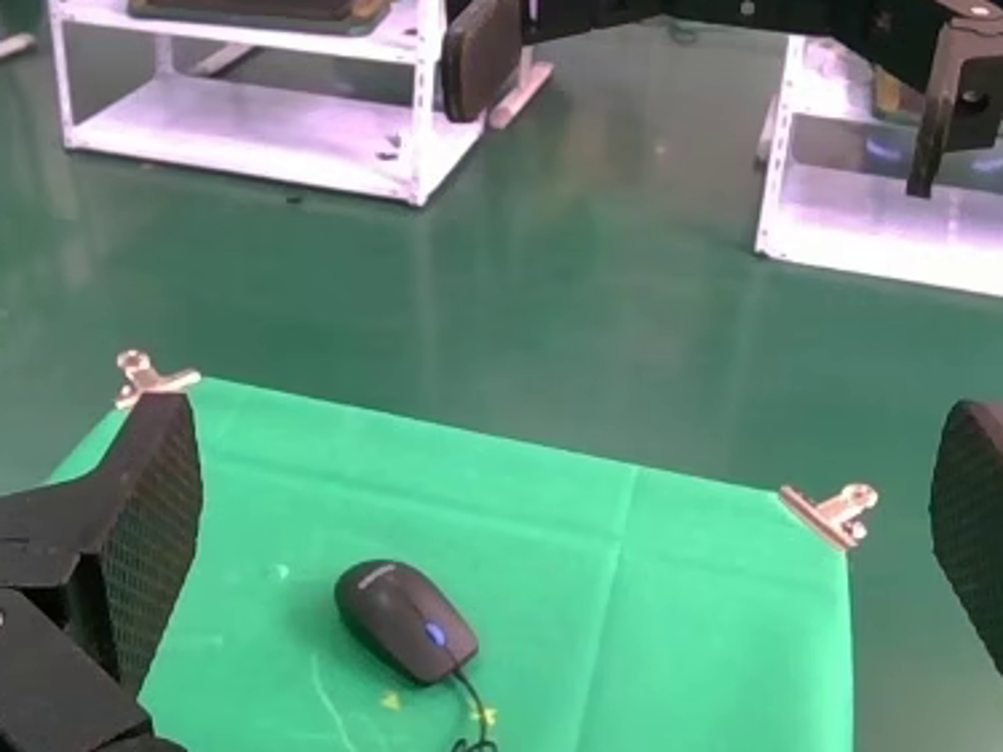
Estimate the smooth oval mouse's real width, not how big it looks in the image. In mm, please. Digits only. 53
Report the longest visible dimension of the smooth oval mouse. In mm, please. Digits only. 88
